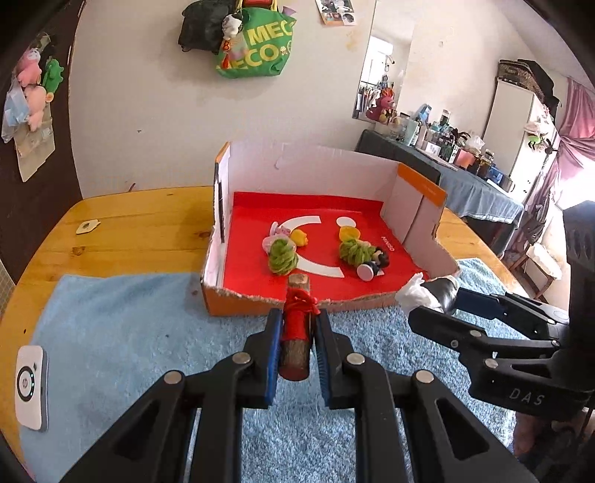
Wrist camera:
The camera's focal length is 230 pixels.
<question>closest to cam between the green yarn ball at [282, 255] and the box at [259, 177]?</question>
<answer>The green yarn ball.</answer>
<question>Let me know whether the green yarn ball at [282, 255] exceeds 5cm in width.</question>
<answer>No.</answer>
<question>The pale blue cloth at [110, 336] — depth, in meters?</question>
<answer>0.156m.</answer>
